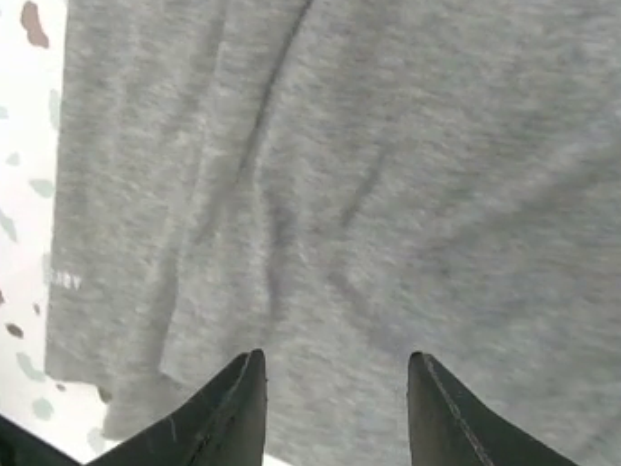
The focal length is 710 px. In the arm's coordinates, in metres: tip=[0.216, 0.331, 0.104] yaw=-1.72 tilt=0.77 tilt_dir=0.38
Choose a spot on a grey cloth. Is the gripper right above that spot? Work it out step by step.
Grey cloth: pixel (493, 107)
Where the gripper would land: (462, 283)
Offset right in the image: about 0.008 m
Offset up in the image: about 0.055 m
Image right, in the arm's axes = (cos(yaw), sin(yaw)) = (cos(-1.72), sin(-1.72)) = (-0.149, -0.989)
Image up, in the arm's axes = (-sin(yaw), cos(yaw)) = (0.989, -0.149)
Move = offset right * image right + offset up * image up = 0.008 * (-0.149, -0.989) + 0.055 * (0.989, -0.149) = (0.053, -0.016) m
Target = tip + move = (0.216, 0.331) + (0.053, -0.016) = (0.269, 0.315) m
Distance to move = sqrt(0.053^2 + (-0.016)^2) = 0.055 m
Lined up (within 0.02 m)? 0.055 >= 0.02, so no
